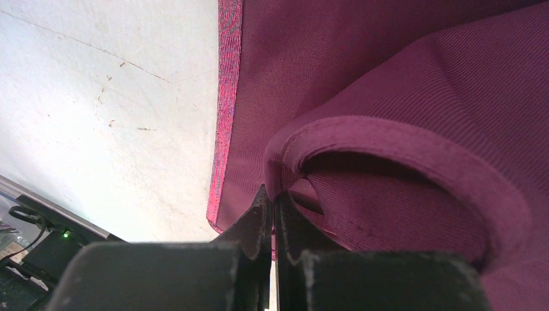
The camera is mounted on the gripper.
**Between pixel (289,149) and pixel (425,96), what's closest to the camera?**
pixel (425,96)

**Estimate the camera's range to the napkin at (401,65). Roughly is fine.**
4 in

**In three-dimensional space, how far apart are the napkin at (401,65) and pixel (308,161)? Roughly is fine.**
2 in

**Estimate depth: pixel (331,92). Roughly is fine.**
5 in

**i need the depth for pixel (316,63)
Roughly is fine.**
5 in

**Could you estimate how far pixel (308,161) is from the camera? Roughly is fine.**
5 in

